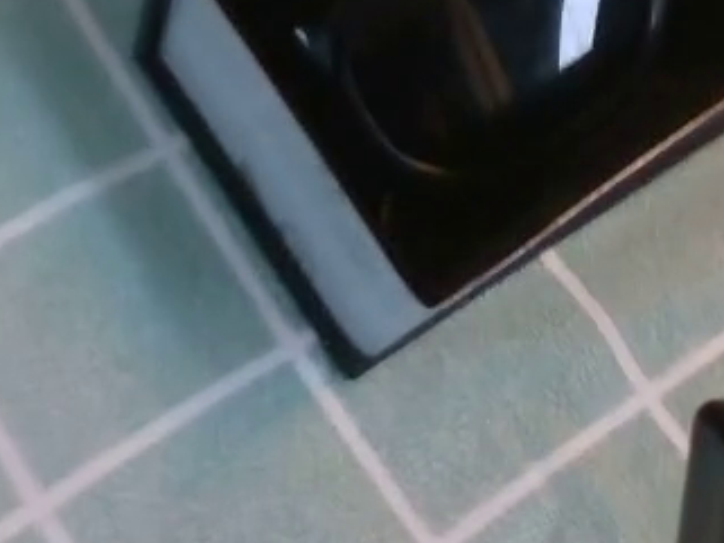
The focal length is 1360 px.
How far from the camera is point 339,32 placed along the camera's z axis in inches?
7.81

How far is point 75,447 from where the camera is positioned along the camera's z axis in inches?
8.27

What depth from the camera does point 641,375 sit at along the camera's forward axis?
23.7 centimetres

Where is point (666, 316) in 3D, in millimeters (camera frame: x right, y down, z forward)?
(53, 8, 241)

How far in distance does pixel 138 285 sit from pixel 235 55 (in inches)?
1.77

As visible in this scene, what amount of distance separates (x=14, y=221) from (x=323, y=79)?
5.9cm

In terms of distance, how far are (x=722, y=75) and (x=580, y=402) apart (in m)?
0.059

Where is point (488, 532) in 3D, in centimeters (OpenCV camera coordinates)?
(2.0, 4.2, 22.2)

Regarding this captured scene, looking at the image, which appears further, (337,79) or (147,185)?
(147,185)

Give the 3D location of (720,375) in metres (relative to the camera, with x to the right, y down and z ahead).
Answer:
(0.062, 0.018, 0.241)

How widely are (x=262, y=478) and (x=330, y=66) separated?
0.218 ft

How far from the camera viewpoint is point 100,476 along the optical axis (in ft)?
0.688

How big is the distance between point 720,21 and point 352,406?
0.274ft

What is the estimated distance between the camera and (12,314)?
21.4 centimetres

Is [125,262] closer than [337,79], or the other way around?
[337,79]

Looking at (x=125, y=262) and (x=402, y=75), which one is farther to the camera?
(x=125, y=262)

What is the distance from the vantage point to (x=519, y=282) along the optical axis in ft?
0.774

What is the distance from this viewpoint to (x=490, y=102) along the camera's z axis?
20.1cm

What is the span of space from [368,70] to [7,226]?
0.065 m

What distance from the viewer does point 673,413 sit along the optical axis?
236mm

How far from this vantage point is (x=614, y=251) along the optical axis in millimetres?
242
